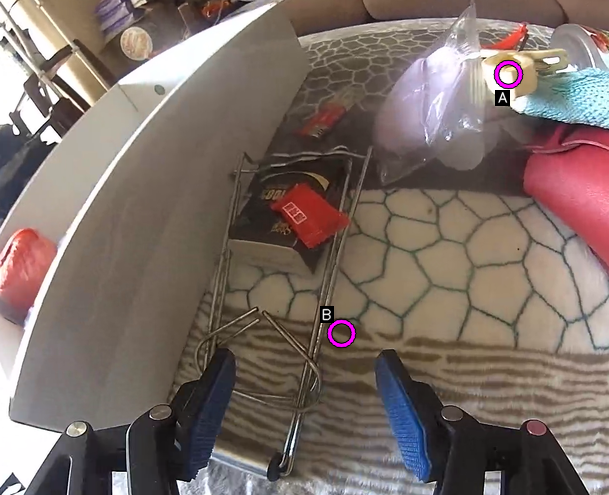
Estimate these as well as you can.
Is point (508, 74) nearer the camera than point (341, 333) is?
Yes

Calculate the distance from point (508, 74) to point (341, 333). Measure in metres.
0.140 m

